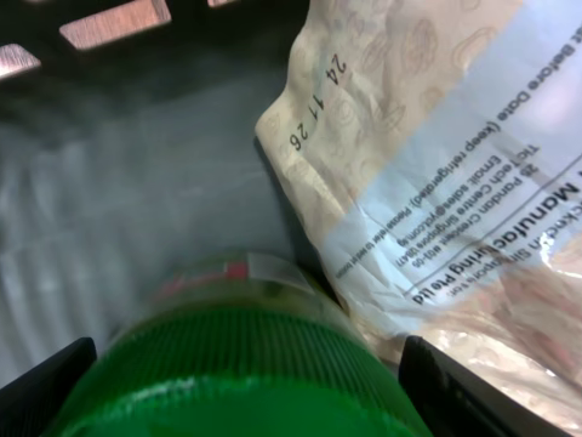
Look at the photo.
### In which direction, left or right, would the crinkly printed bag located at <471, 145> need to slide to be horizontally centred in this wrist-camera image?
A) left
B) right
A)

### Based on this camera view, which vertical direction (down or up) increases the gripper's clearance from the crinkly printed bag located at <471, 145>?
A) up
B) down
B)

